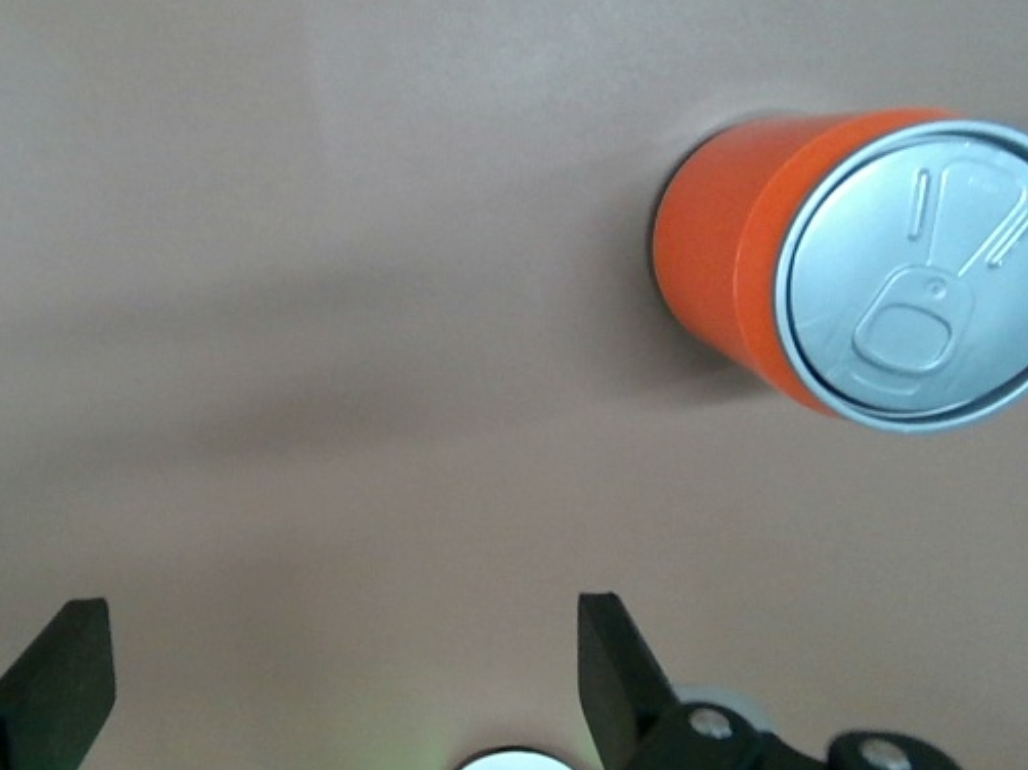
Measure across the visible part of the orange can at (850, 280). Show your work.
Actual span ≈ 16.6 cm
Edge pixels: (850, 115), (850, 418)
Span in pixels = 418 - 115 = 303 px
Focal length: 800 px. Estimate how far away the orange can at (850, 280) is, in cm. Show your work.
Distance = focal length · actual span / span in pixels = 800 · 16.6 / 303 = 43.8 cm
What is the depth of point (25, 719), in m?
0.12
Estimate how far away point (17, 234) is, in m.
0.63
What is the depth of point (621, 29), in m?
0.58
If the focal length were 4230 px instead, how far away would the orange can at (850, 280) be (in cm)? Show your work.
Distance = focal length · actual span / span in pixels = 4230 · 16.6 / 303 = 231.7 cm
